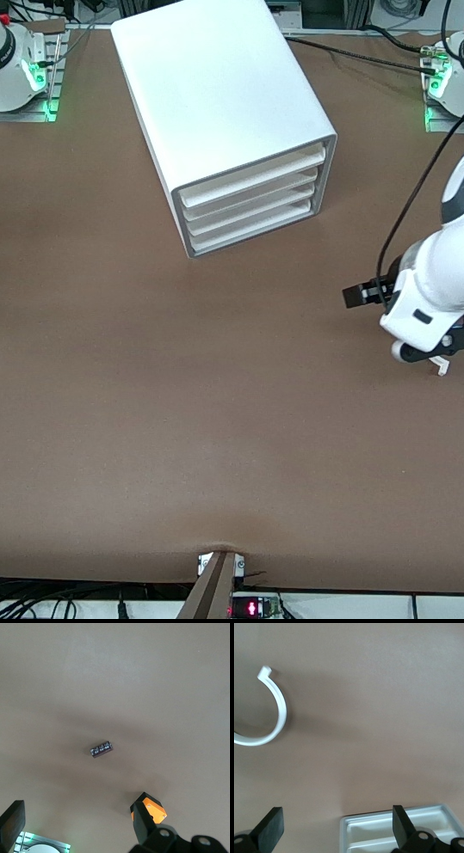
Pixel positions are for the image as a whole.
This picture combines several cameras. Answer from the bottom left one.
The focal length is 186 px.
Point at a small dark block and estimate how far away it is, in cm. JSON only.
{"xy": [102, 749], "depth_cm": 53.7}
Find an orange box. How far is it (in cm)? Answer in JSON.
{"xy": [154, 811], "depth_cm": 54.1}
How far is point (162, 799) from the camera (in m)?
0.600
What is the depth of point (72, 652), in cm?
49.2
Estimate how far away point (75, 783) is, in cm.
60.0
